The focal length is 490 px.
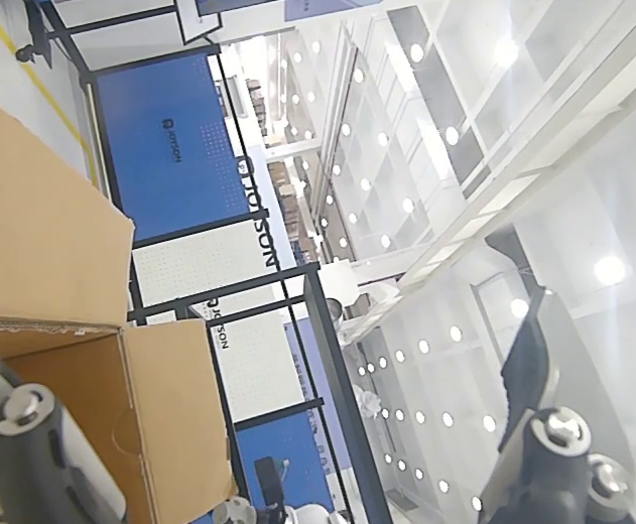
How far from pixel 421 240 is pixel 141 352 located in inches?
241.48

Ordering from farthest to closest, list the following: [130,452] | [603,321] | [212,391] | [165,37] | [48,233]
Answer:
1. [603,321]
2. [165,37]
3. [212,391]
4. [130,452]
5. [48,233]

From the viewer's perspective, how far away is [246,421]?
9.957ft

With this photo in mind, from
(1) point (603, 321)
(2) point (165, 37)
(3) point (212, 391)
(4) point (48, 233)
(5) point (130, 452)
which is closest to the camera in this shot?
(4) point (48, 233)

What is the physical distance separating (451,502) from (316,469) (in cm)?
414.4

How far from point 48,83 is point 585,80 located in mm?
4493

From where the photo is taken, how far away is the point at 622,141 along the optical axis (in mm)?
4946

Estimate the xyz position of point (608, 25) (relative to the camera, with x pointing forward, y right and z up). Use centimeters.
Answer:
(444.4, 266.3, 216.7)

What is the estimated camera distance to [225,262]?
3.216m

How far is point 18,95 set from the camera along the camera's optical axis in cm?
229.3

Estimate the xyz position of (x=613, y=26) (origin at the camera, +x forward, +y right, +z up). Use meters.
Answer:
(4.426, 2.700, 2.150)

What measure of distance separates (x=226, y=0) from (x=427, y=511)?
250.78 inches

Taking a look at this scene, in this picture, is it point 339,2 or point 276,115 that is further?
point 276,115

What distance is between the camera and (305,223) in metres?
6.255

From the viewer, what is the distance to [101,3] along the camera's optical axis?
3093 millimetres

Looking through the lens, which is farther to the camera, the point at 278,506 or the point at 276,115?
the point at 276,115

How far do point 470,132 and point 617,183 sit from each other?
1.668 m

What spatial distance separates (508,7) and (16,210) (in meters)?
5.645

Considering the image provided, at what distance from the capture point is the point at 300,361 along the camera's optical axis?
3208 millimetres

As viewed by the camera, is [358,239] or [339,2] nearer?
[339,2]

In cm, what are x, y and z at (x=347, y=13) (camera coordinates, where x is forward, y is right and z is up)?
(382.9, 23.1, 196.2)

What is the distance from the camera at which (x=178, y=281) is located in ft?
10.418

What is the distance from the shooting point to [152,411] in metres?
0.530
